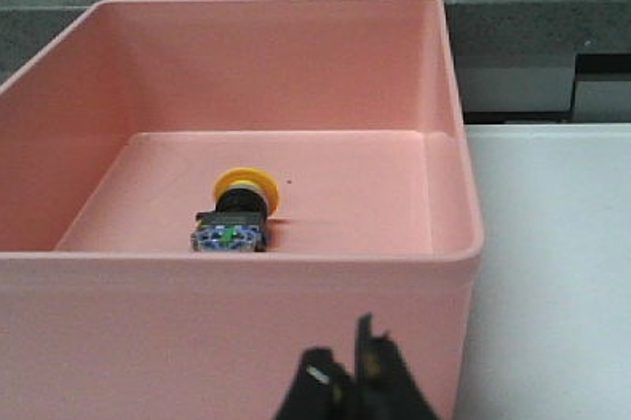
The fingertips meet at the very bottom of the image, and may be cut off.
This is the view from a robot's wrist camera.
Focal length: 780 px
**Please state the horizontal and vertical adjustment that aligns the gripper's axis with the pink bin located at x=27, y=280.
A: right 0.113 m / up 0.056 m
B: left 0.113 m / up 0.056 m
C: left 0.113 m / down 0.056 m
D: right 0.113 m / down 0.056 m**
C

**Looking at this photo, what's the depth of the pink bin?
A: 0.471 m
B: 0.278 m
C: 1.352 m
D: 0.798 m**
B

